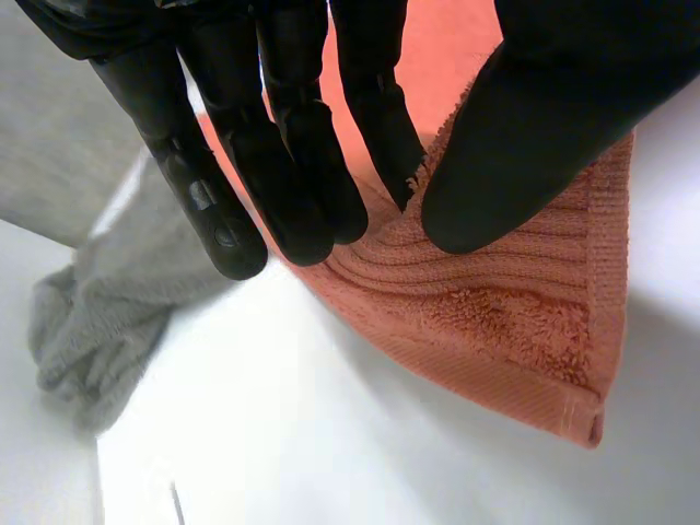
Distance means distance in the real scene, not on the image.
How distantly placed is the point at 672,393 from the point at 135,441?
0.321 m

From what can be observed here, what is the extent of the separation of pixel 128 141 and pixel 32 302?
30.4cm

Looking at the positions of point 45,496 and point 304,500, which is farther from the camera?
point 45,496

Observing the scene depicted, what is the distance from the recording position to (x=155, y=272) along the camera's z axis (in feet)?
1.079

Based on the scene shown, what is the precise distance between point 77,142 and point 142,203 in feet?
0.930

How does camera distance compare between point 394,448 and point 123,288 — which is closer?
point 394,448

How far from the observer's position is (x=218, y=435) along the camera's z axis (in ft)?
0.831

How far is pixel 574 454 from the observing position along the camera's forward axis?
0.143m

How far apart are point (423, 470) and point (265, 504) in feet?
0.300

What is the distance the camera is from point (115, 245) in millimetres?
451

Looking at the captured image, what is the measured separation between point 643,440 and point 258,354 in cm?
19.3

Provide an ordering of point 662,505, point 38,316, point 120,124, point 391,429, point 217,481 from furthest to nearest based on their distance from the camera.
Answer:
point 120,124 → point 38,316 → point 217,481 → point 391,429 → point 662,505

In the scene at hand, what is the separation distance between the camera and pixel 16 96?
568 mm

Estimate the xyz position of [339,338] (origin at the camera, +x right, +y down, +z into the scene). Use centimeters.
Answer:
(-0.6, 3.8, 22.5)

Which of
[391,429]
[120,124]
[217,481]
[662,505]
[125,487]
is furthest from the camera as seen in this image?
[120,124]

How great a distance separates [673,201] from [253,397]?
21.9 centimetres

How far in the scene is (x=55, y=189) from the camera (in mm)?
637

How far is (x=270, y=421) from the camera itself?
0.758 ft

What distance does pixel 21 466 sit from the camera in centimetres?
30.6

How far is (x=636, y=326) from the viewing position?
0.145 meters

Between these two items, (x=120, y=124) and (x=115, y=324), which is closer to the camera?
(x=115, y=324)

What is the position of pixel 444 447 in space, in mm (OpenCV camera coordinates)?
(37, 72, 170)

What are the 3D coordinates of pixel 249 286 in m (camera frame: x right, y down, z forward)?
(-0.069, 0.013, 0.292)
